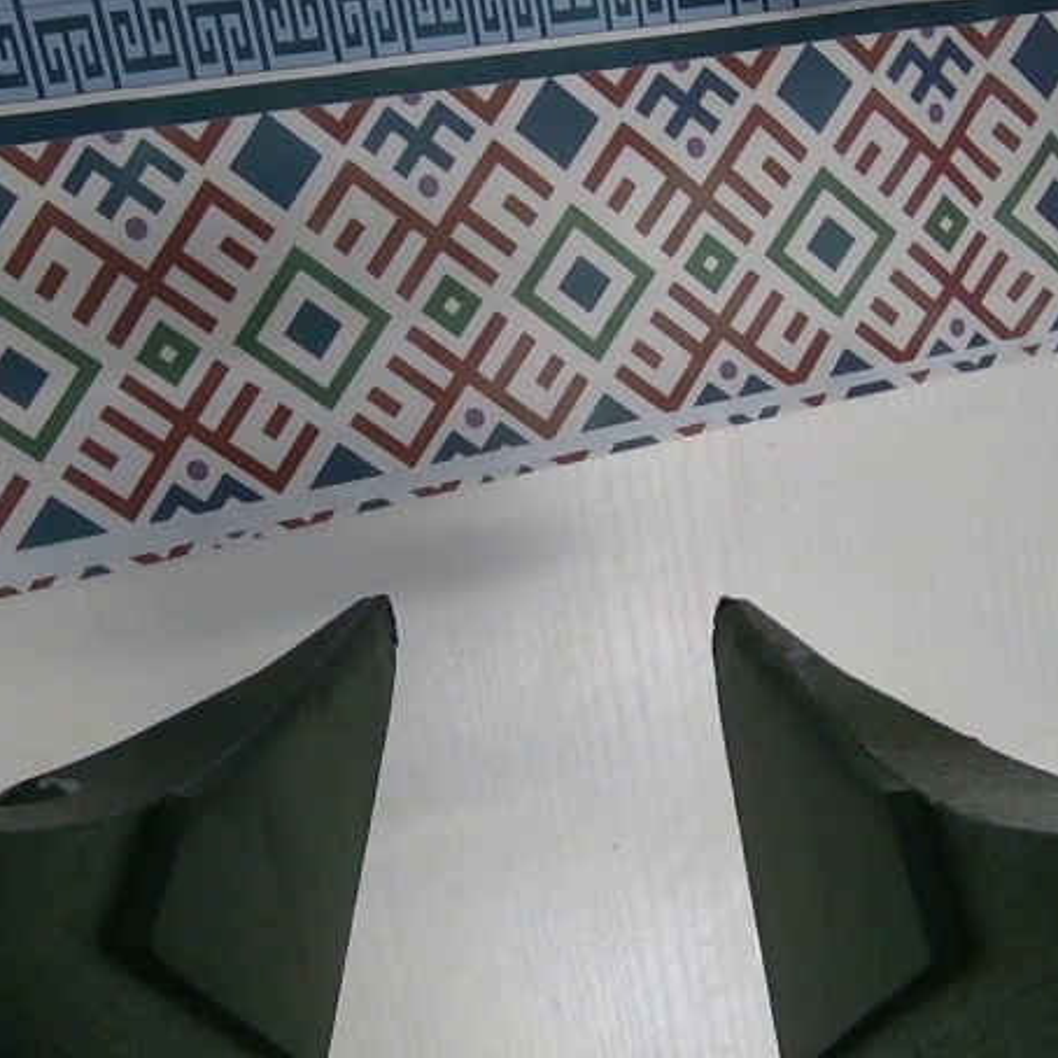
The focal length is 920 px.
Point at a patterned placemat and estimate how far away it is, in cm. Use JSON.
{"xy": [145, 346], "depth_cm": 19.4}
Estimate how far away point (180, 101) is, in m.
0.188
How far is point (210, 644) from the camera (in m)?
0.206
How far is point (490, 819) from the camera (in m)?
0.226
